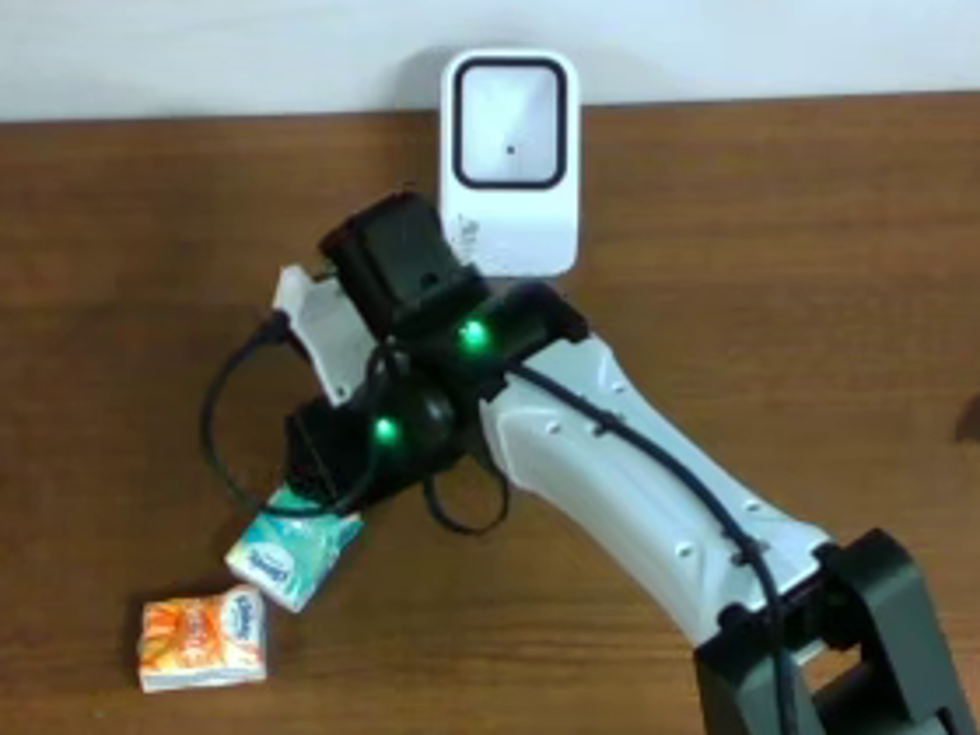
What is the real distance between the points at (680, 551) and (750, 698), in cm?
7.4
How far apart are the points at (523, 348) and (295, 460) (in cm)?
25.6
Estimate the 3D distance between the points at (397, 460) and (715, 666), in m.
0.32
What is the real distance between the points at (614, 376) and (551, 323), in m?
0.05
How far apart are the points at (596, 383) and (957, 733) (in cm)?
21.1
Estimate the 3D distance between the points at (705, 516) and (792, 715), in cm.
9.1
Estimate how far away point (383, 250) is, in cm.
77.4
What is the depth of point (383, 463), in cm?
86.8
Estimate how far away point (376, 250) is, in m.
0.77
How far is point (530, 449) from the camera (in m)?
0.70
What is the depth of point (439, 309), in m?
0.78
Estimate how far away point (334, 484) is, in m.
0.87
